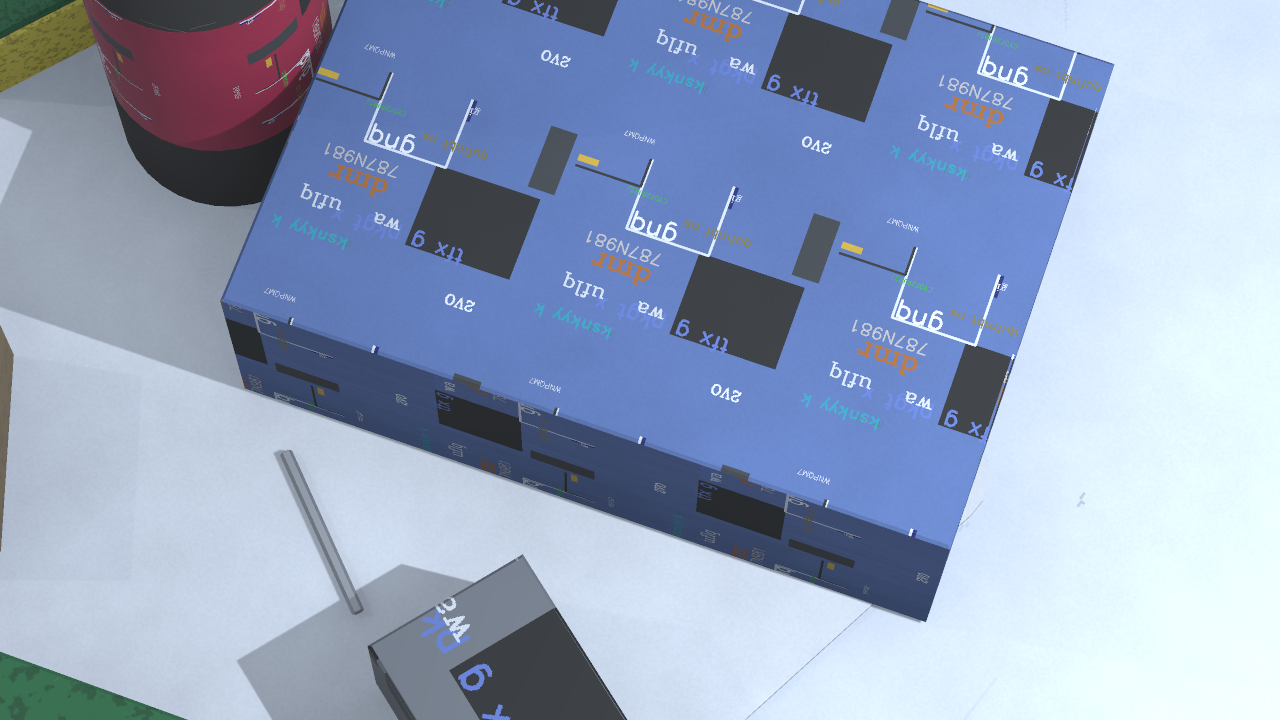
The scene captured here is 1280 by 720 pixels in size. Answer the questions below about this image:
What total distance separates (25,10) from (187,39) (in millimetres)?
99

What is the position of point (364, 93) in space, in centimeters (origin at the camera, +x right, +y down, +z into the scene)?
(-6.9, -6.7, 93.6)

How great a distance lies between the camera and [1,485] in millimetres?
969

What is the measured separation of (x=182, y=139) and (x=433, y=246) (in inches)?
3.16

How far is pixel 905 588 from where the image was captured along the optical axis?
94.4 cm

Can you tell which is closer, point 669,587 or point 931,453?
point 931,453

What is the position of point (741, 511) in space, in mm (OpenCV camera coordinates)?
(25, 38, 931)

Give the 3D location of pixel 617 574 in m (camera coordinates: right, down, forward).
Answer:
(-0.006, 0.056, 0.970)

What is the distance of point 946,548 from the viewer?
0.90m

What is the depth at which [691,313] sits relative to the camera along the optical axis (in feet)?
3.01

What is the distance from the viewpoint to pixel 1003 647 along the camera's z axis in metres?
0.97

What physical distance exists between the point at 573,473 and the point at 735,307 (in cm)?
6.6

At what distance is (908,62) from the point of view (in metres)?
0.94

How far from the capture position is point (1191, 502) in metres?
0.98

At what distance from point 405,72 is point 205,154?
0.06 metres

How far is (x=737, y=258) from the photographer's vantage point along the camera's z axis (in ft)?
3.03

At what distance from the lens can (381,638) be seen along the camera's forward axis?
92.3cm

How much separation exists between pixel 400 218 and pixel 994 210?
147 mm

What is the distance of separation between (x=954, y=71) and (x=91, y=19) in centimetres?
21.5
